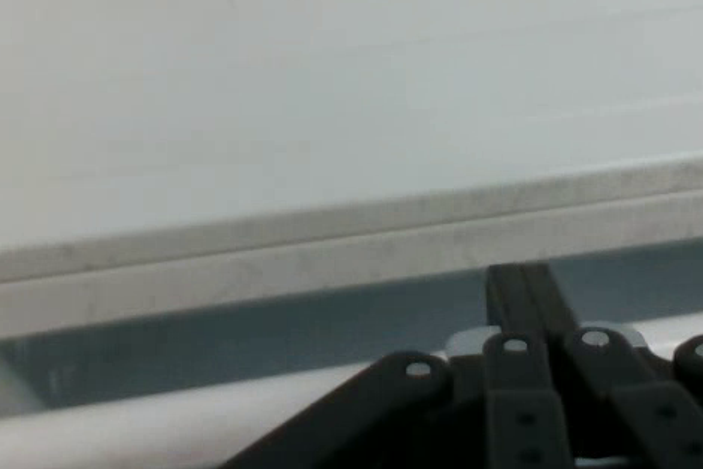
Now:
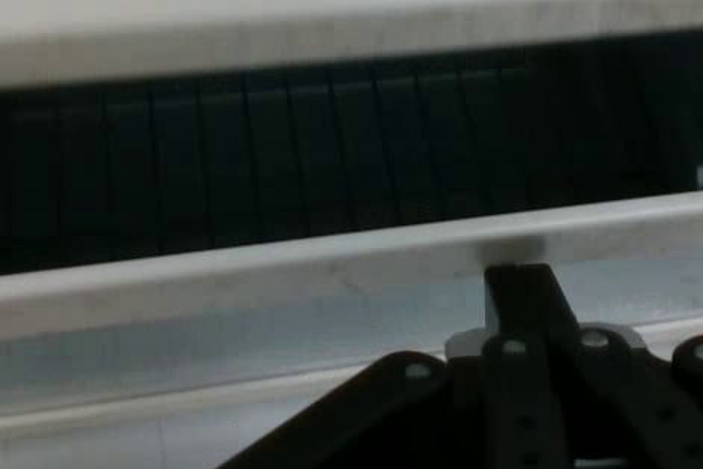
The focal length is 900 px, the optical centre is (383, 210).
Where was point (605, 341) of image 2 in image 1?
on the gripper
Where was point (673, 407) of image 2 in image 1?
on the gripper
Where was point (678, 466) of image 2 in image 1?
on the gripper
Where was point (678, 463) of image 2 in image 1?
on the gripper
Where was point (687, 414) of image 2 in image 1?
on the gripper
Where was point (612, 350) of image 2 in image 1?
on the gripper
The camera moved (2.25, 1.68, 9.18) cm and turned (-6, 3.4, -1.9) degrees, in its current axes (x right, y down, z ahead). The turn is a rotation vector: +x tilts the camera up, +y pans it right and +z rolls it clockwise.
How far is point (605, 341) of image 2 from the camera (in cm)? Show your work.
Match in image 1: it moves with the camera, so can't triangulate
Depth ≈ 14.6 cm
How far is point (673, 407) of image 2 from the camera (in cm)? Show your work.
Match in image 1: it moves with the camera, so can't triangulate
Depth ≈ 11.9 cm
